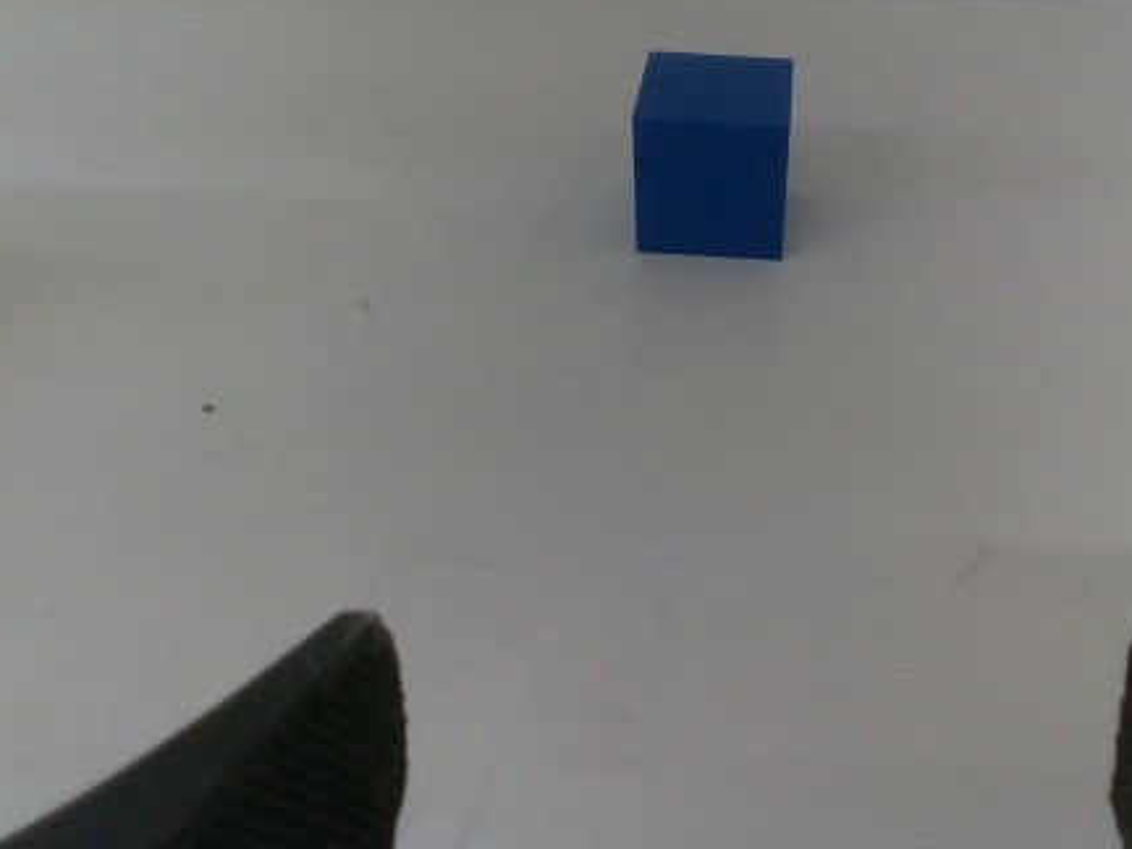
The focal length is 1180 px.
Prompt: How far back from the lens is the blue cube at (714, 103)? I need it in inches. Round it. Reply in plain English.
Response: Maybe 15 inches.

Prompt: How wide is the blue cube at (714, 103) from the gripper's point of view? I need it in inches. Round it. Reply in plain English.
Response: Around 2 inches, I'd say.

